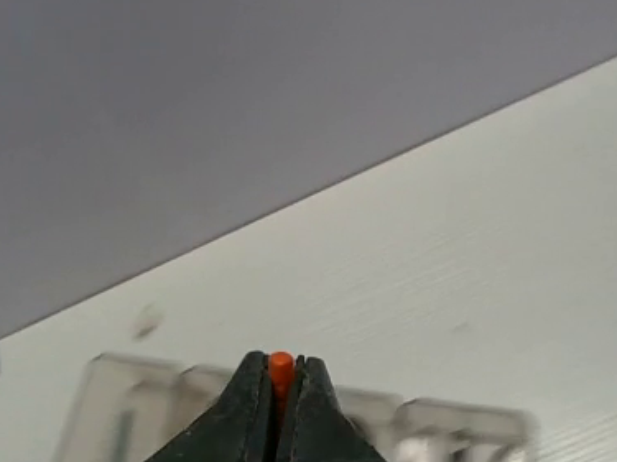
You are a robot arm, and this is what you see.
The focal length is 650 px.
the depth at the surface at column 454, row 273? [inches]
19.3
closer one? the surface at column 326, row 0 / the surface at column 369, row 254
surface at column 326, row 0
how far is the surface at column 160, row 306 from the surface at column 578, row 173 in real life
[inches]
14.1
what's the real distance the surface at column 426, row 245 to the surface at column 369, row 254
[inches]
1.8
Compute the depth of the surface at column 160, row 306 in camera coordinates. [inches]
21.8
What's the front-to-back distance from the surface at column 522, row 367 to the surface at column 426, row 245, relative to the camera? [inches]
2.8
So how far away from us is the surface at column 578, row 173 in this picture? [inches]
19.8
